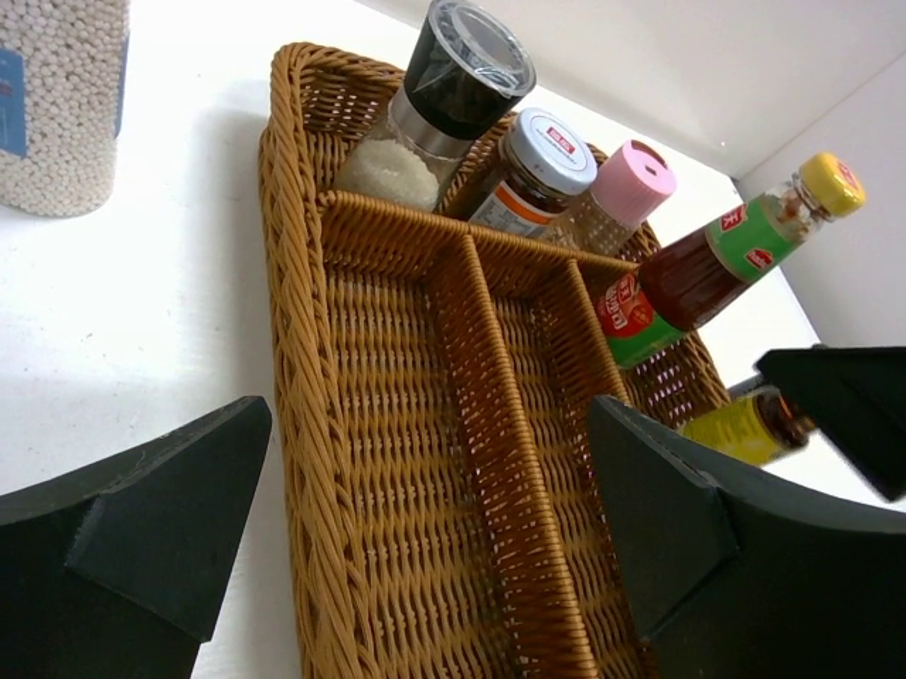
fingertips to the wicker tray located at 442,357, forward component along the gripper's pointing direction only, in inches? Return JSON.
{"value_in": 4.8}
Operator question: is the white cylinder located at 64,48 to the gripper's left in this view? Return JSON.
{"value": true}
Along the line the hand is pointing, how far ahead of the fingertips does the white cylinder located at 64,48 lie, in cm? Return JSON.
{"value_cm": 12.3}
